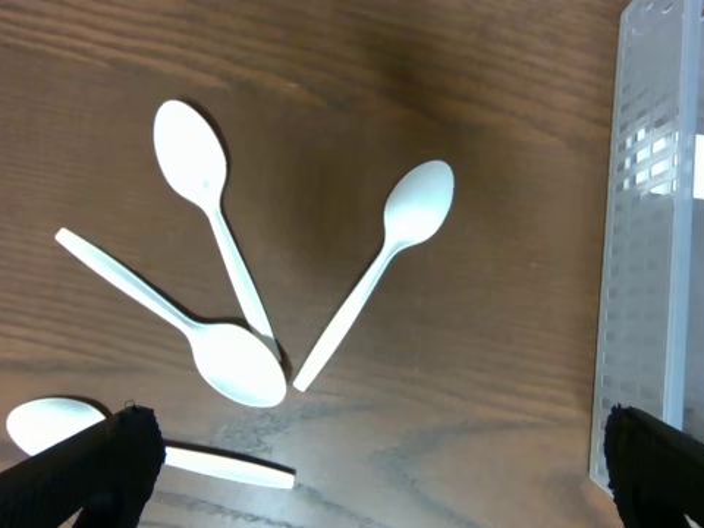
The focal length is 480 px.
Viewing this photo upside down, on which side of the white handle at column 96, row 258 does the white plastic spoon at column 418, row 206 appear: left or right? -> Left
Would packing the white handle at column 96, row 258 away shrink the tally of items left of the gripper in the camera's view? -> Yes
